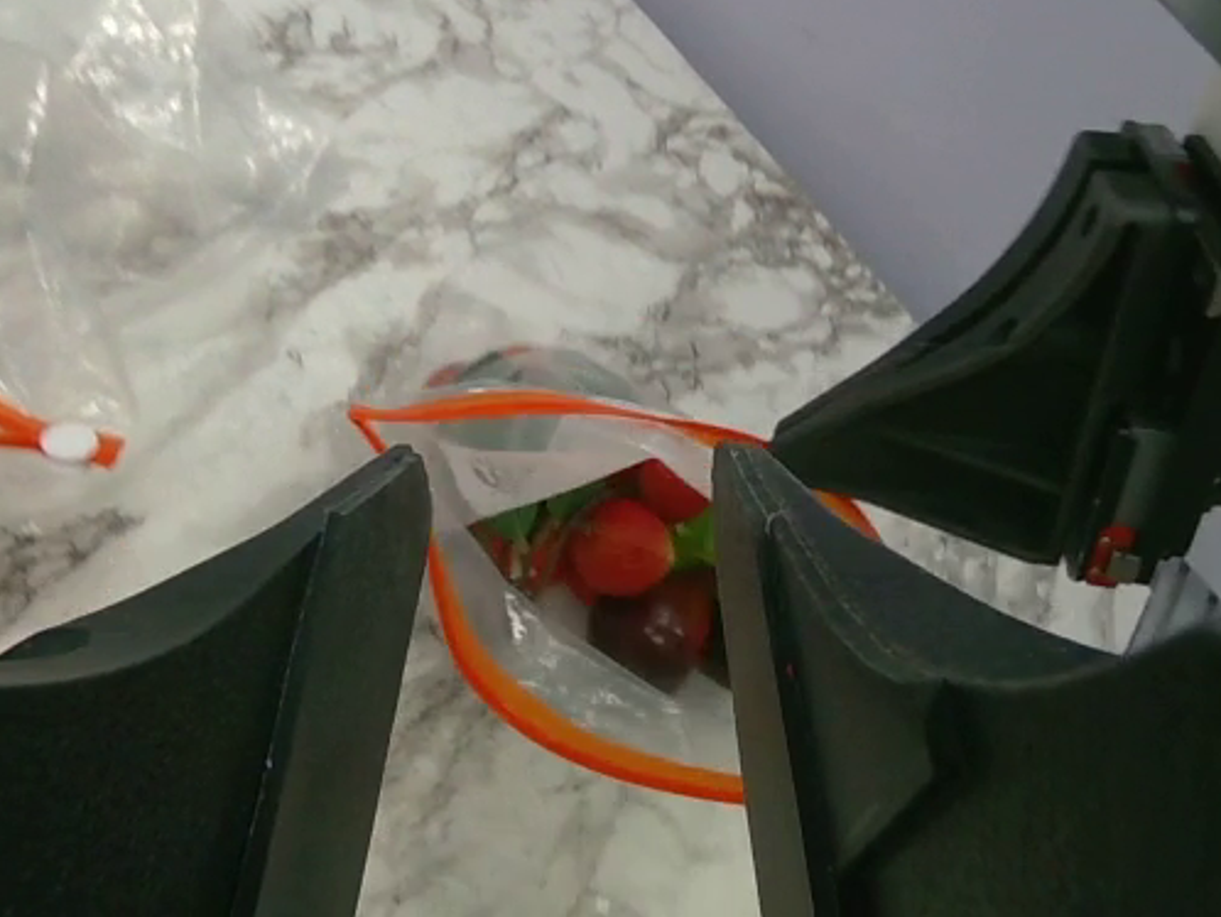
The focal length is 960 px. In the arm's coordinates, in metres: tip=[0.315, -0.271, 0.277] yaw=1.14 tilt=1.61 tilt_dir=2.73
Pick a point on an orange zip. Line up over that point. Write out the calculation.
Orange zip: at (20, 430)
Where the gripper would land: (215, 862)
Offset right in the picture ≈ -0.100 m
Offset up in the picture ≈ 0.095 m
Picture right, in the arm's axes = (cos(yaw), sin(yaw)) = (cos(1.14), sin(1.14)) = (0.418, 0.909)
Picture up, in the arm's axes = (-sin(yaw), cos(yaw)) = (-0.909, 0.418)
Move = offset right · picture right + offset up · picture up = -0.100 · (0.418, 0.909) + 0.095 · (-0.909, 0.418) = (-0.128, -0.051) m
New position = tip + move = (0.315, -0.271) + (-0.128, -0.051) = (0.187, -0.322) m
Length of the move = √((-0.128)² + (-0.051)²) = 0.138 m
Lined up before moving (within 0.02 m)? 0.138 ≥ 0.02, so no
